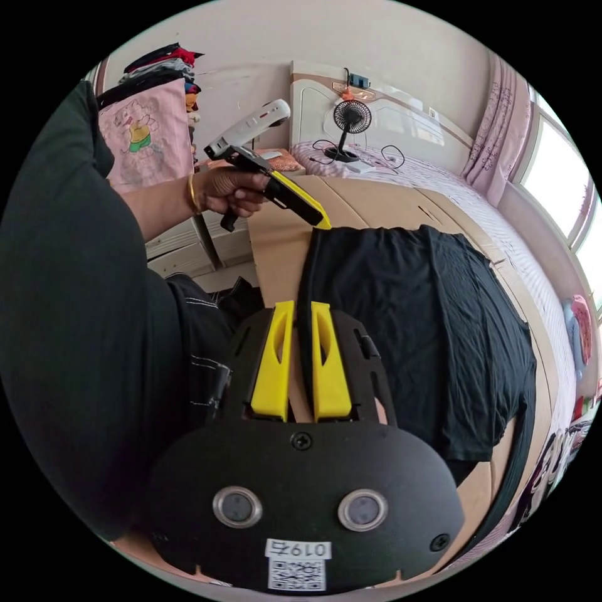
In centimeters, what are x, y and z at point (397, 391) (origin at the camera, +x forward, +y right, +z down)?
(23.0, 14.9, 13.3)

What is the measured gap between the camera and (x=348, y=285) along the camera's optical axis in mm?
329

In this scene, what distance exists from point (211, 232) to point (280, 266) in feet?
3.21

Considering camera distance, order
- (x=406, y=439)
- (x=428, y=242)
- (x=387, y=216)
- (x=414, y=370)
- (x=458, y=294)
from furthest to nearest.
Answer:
(x=387, y=216), (x=428, y=242), (x=458, y=294), (x=414, y=370), (x=406, y=439)

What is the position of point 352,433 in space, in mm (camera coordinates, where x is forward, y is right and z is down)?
(46, 16, 41)

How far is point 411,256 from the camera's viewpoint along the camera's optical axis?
38.4cm

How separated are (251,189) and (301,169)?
856mm

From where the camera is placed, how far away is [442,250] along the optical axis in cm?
42.3

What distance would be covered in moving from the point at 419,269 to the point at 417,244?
109 millimetres

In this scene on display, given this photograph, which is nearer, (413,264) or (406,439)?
(406,439)

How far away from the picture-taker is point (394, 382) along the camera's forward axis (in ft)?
0.78

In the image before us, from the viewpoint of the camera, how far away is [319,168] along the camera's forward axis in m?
0.80

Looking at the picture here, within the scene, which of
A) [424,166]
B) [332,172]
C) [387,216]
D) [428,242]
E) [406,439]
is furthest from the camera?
[424,166]

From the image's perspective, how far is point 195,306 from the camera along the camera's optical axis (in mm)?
281

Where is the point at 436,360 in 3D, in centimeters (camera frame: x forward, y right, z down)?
(25.2, 24.0, 9.8)

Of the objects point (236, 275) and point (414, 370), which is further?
point (236, 275)

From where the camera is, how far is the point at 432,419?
20.1 centimetres

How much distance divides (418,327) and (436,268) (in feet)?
0.64

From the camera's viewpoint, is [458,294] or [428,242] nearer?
[458,294]

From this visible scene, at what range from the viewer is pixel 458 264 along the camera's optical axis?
0.40 metres

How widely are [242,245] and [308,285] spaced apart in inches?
42.89

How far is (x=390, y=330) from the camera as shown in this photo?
0.28m

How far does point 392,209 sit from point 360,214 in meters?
0.17
